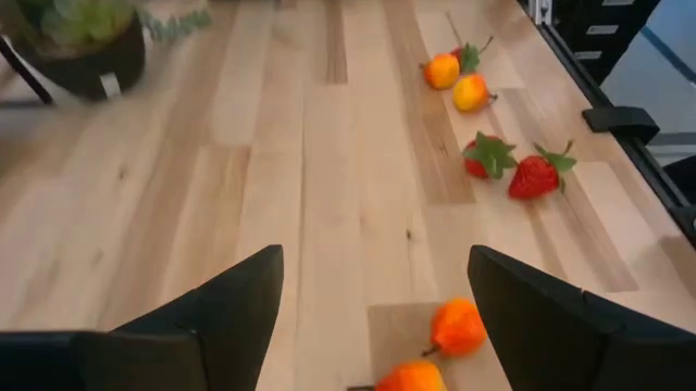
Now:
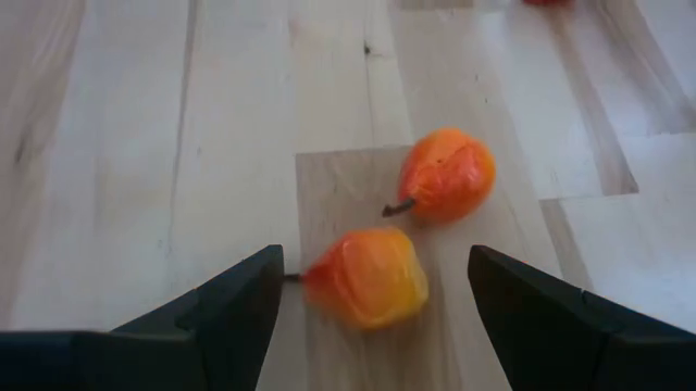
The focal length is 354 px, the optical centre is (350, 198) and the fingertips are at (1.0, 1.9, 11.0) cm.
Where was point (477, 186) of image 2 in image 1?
[476, 337]
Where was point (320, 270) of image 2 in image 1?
[385, 386]
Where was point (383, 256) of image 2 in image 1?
[424, 382]
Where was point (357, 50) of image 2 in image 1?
[402, 236]
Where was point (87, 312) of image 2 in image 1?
out of view
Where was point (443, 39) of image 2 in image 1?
[456, 227]
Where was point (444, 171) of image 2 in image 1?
[456, 328]
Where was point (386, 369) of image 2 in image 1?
out of view
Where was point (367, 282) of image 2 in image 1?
out of view
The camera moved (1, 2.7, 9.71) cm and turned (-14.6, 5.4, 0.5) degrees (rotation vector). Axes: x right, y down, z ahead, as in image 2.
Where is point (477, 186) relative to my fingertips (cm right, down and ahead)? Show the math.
In image 1: (476, 337)
Lens distortion: small
Corrected for the turn = (476, 337) rotated by (14.6, -5.4, -0.5) degrees = (434, 237)
Disparity in y = 237 - 186 = 51 px
Pixels from centre = 237 - 198 = 39 px
Depth = (focal length * move down - pixels from centre * move ahead) / disparity = (354 * 2.7 - 39 * 9.71) / 51 = (955.8 - 378.69) / 51 = 577.11 / 51 = 11.3 cm
Right of the camera = (x - centre x) * depth / focal length = (477 - 350) * 11.3 / 354 = 4.1 cm
Down from the camera = (y - centre y) * depth / focal length = (186 - 198) * 11.3 / 354 = -0.4 cm
Offset = (right, down, depth) - fingertips = (4.1, -0.4, 11.3) - (1.0, 1.9, 11.0) = (3.1, -2.3, 0.3) cm
Between the fingers? no
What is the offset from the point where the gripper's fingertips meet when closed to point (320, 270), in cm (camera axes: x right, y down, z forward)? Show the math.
In image 1: (385, 386)
Lens distortion: small
Corrected for the turn = (385, 386) rotated by (14.6, -5.4, -0.5) degrees = (351, 281)
Disparity in x = 351 - 320 = 31 px
Pixels from centre = 351 - 350 = 1 px
Depth = (focal length * move right - pixels from centre * move ahead) / disparity = (354 * 1 - 1 * 9.71) / 31 = (354 - 9.71) / 31 = 344.29 / 31 = 11.1 cm
Right of the camera = (x - centre x) * depth / focal length = (320 - 350) * 11.1 / 354 = -0.9 cm
Down from the camera = (y - centre y) * depth / focal length = (270 - 198) * 11.1 / 354 = 2.3 cm
Offset = (right, down, depth) - fingertips = (-0.9, 2.3, 11.1) - (1.0, 1.9, 11.0) = (-1.9, 0.4, 0.1) cm
Between the fingers? yes
